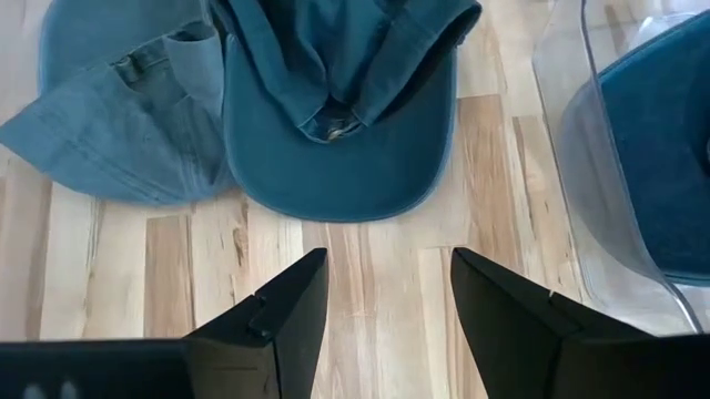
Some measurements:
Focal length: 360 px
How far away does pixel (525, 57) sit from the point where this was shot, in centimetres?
30.2cm
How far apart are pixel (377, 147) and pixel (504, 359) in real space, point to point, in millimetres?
213mm
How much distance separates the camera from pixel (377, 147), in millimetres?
274mm
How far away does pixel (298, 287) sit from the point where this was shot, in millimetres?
77mm
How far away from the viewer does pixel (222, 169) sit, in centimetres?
29.0cm
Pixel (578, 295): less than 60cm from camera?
yes
